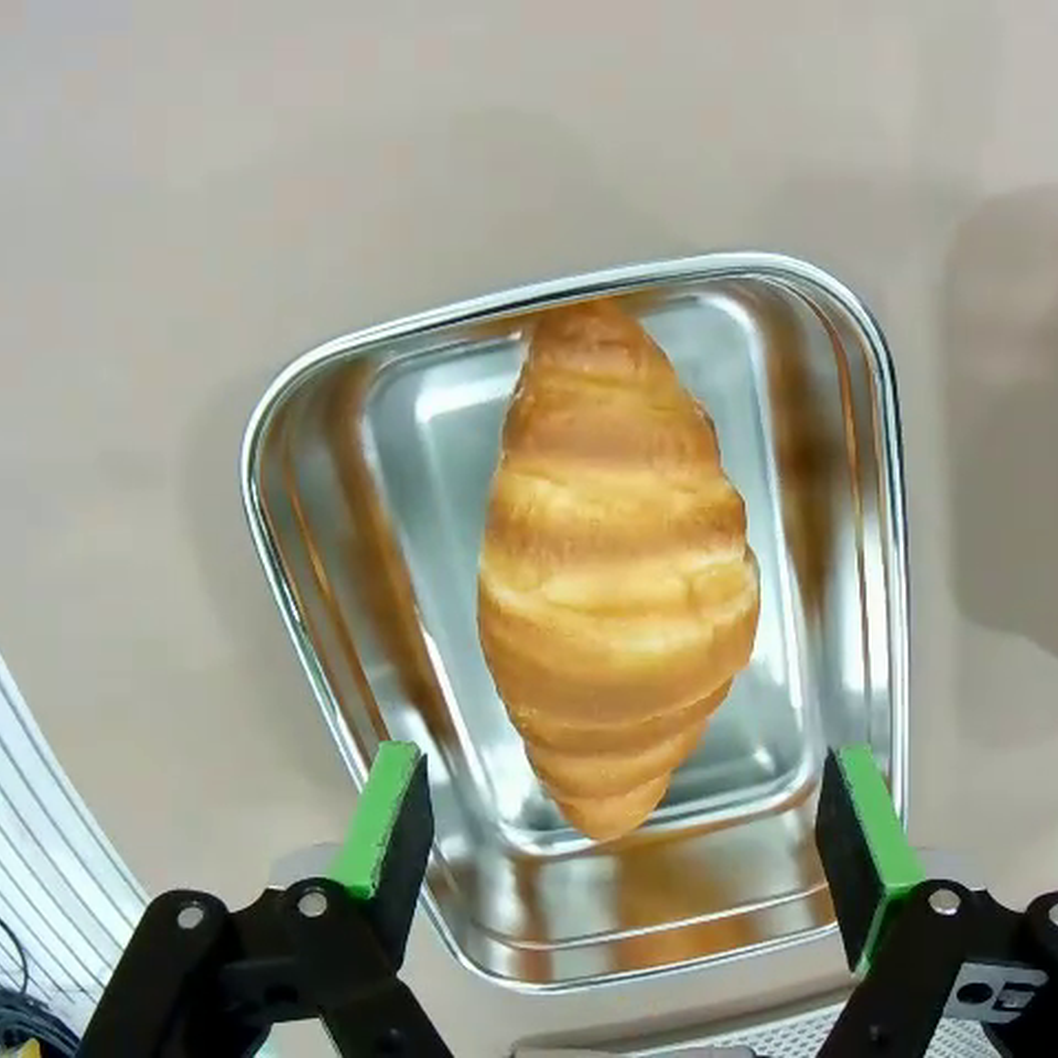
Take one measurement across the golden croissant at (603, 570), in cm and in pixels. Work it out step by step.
Actual size ≈ 6.2 cm
Edge pixels: (479, 570), (757, 570)
Size in the image = 757 − 479 = 278 px
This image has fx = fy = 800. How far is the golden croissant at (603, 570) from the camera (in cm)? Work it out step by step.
Distance from the camera = focal length × actual size ÷ size in the image = 800 × 6.2 ÷ 278 = 17.8 cm
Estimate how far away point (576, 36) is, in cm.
16.3
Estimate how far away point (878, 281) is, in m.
0.193
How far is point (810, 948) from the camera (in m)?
0.293
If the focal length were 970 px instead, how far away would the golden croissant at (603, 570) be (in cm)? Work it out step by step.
Distance from the camera = focal length × actual size ÷ size in the image = 970 × 6.2 ÷ 278 = 21.6 cm
